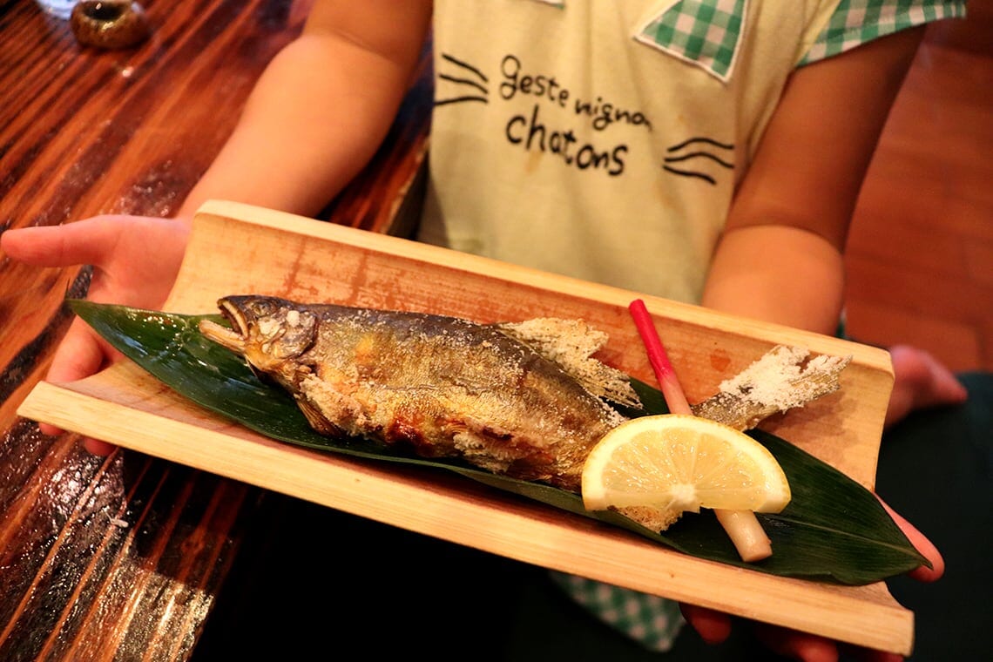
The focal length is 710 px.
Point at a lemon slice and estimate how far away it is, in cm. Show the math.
Position in the image: (681, 468)
Opposite edges: (586, 462), (785, 474)
Size in pixels = √((785 - 586)² + (474 - 462)²) = 199 px
True size ≈ 6.2 cm
Distance = focal length × true size / size in pixels = 710 × 6.2 / 199 = 22.1 cm
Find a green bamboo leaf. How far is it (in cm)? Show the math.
Position in the image: (796, 532)
Opposite edges: (76, 312), (922, 562)
Size in pixels = √((922 - 76)² + (562 - 312)²) = 882 px
True size ≈ 29.4 cm
Distance = focal length × true size / size in pixels = 710 × 29.4 / 882 = 23.7 cm
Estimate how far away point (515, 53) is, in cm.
31.6
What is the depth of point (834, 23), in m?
0.269
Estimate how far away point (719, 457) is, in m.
0.222
